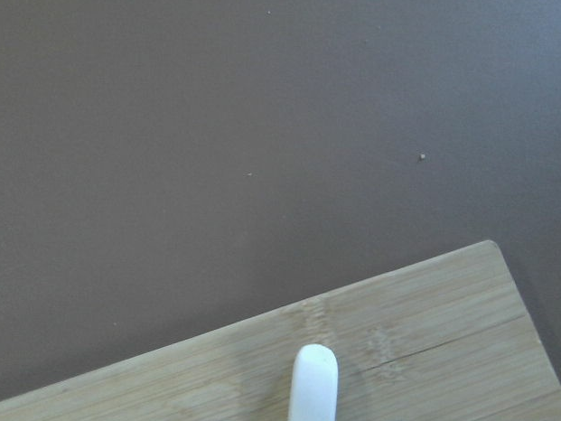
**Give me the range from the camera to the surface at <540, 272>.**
~0.192 meters

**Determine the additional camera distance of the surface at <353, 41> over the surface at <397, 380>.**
~0.056 meters

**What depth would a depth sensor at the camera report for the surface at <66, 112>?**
~0.216 meters

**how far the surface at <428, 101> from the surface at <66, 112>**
~0.185 meters

